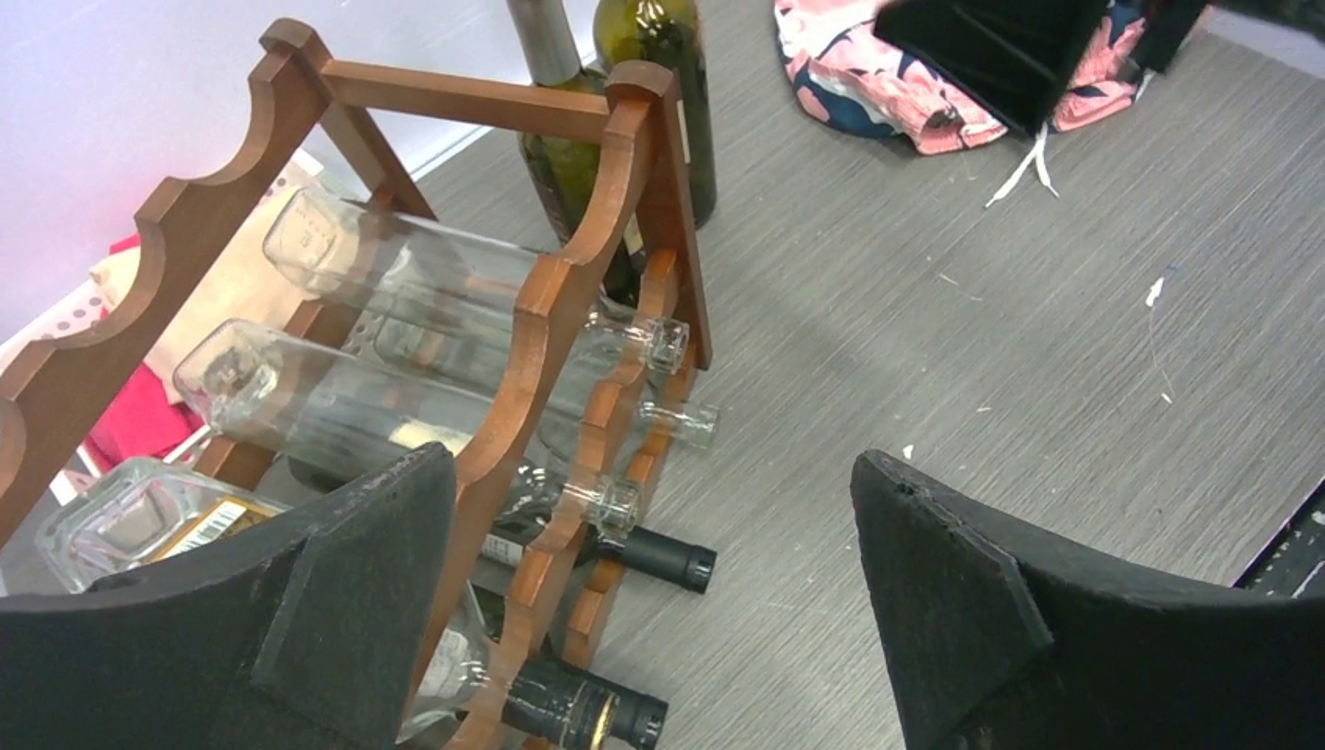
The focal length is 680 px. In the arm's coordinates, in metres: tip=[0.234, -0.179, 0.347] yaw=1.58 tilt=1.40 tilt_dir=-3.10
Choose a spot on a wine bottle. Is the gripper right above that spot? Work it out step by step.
Wine bottle: pixel (641, 710)
Where the gripper would land: (728, 661)
Error right in the image ~ -0.050 m
Error up in the image ~ -0.031 m
Image right, in the arm's axes = (cos(yaw), sin(yaw)) = (cos(1.58), sin(1.58)) = (-0.009, 1.000)
Image up, in the arm's axes = (-sin(yaw), cos(yaw)) = (-1.000, -0.009)
Move = error right * image right + error up * image up = -0.050 * (-0.009, 1.000) + (-0.031) * (-1.000, -0.009) = (0.031, -0.050) m
Goal = tip + move = (0.234, -0.179) + (0.031, -0.050) = (0.265, -0.229) m
Length of the move = sqrt(0.031**2 + (-0.050)**2) = 0.059 m
Lined up (within 0.02 m)? 0.059 >= 0.02, so no
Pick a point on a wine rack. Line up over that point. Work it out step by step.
Wine rack: pixel (314, 89)
Where the gripper would land: (728, 661)
Error right in the image ~ -0.205 m
Error up in the image ~ 0.264 m
Image right, in the arm's axes = (cos(yaw), sin(yaw)) = (cos(1.58), sin(1.58)) = (-0.009, 1.000)
Image up, in the arm's axes = (-sin(yaw), cos(yaw)) = (-1.000, -0.009)
Move = error right * image right + error up * image up = -0.205 * (-0.009, 1.000) + 0.264 * (-1.000, -0.009) = (-0.262, -0.207) m
Goal = tip + move = (0.234, -0.179) + (-0.262, -0.207) = (-0.028, -0.386) m
Length of the move = sqrt((-0.262)**2 + (-0.207)**2) = 0.334 m
Lined up to begin with (within 0.02 m)? 0.334 >= 0.02, so no
